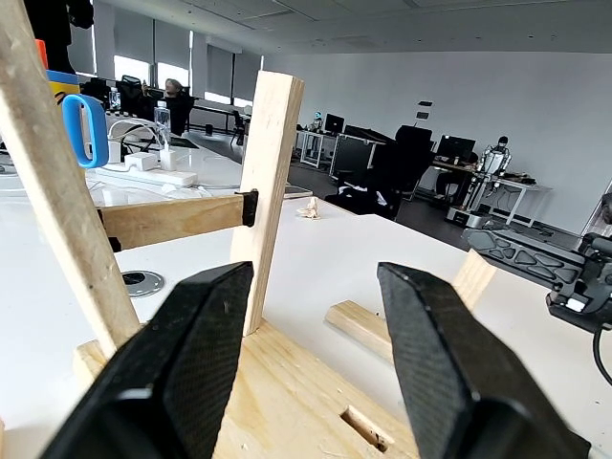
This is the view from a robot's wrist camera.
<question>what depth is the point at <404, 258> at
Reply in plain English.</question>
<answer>Its depth is about 54.8 cm.</answer>
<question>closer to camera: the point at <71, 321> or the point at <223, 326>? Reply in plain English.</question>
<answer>Pretty sure it's the point at <223, 326>.</answer>
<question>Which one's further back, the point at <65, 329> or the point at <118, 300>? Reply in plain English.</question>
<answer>It's the point at <65, 329>.</answer>
